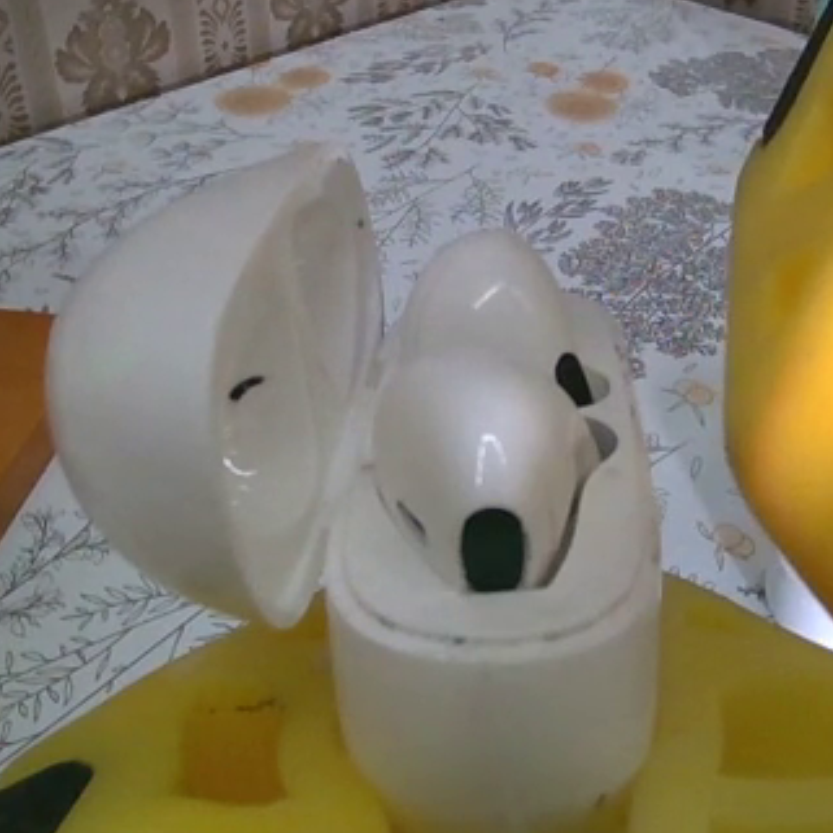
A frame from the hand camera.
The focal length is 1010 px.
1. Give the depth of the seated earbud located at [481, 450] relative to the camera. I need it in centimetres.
6.0
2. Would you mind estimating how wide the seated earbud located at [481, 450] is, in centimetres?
1.4
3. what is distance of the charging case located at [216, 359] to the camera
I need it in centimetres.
5.5
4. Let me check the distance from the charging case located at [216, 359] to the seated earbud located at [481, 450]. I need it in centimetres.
1.6
